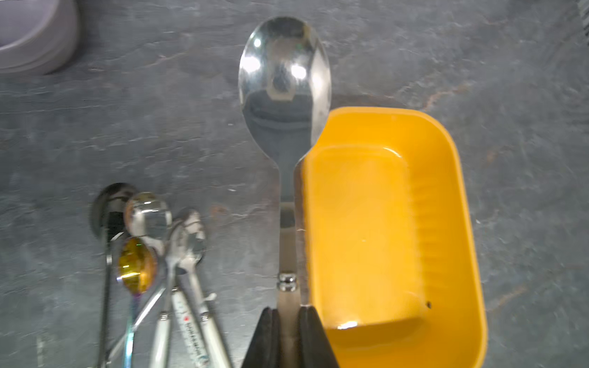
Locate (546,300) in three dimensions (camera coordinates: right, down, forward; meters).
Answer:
(0.335, 0.145, 0.323)

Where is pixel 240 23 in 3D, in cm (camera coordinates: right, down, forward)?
(-6.9, -19.1, 29.7)

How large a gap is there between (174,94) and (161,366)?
0.842ft

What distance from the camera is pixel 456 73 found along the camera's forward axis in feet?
1.18

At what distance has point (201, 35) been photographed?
0.28 metres

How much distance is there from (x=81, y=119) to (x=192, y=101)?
0.11 meters

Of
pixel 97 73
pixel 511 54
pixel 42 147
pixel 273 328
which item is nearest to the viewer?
pixel 273 328

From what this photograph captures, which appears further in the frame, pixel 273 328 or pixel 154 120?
pixel 154 120

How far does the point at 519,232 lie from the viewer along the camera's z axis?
1.094ft

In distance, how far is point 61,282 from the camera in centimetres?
21.2

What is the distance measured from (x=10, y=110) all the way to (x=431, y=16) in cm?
54.2

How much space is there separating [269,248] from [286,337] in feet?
0.59

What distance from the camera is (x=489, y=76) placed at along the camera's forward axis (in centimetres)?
37.2

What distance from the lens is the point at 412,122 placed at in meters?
0.26

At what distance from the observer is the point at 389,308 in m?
0.27

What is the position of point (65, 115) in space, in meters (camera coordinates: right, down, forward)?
(-0.237, -0.066, 0.236)

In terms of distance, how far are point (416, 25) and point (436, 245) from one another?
300 millimetres

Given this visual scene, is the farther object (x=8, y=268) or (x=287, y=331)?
(x=8, y=268)

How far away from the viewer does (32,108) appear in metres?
0.23

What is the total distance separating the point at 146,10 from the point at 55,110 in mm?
145

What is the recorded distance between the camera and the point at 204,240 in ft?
0.80

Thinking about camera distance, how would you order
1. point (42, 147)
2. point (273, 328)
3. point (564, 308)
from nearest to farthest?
point (273, 328), point (42, 147), point (564, 308)
